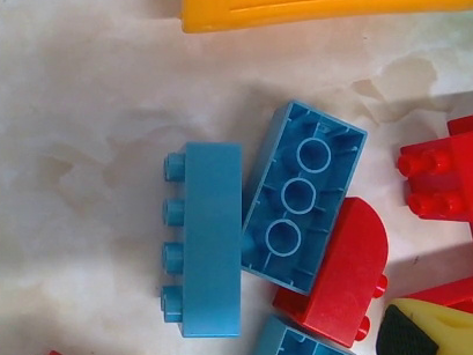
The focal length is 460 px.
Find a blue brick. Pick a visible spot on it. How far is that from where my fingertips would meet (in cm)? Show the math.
Where the fingertips would meet: pixel (182, 319), depth ≈ 9.4 cm
Blue brick: pixel (204, 238), depth ≈ 14.8 cm
Ahead = object depth − fingertip depth = 14.8 − 9.4 = 5.4 cm
Right of the fingertips ≈ 0.8 cm
Down from the fingertips ≈ -0.6 cm
Distance = √(ahead² + right² + down²) = √(5.4² + 0.8² + (-0.6)²) = 5.5 cm
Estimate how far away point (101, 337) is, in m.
0.172
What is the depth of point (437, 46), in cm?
20.1
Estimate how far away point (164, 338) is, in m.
0.174
